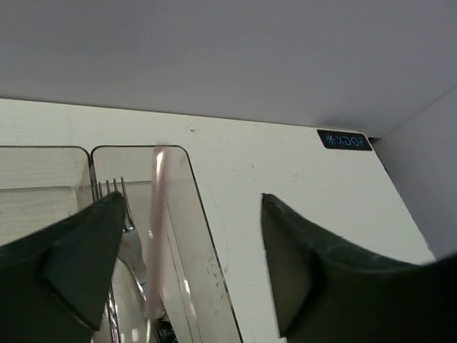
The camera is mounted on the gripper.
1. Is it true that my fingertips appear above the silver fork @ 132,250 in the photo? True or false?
True.
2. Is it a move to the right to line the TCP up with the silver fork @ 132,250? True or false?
False
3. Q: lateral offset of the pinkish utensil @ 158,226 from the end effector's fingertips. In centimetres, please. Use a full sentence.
Taken left-right from the claw, the pinkish utensil @ 158,226 is located 3.4 cm left.
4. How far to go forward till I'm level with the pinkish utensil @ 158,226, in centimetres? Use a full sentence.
Along where the gripper points, the separation between its tips and the pinkish utensil @ 158,226 is 5.3 cm.
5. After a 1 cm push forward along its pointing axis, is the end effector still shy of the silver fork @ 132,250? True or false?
True
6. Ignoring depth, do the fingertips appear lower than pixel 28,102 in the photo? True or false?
True.
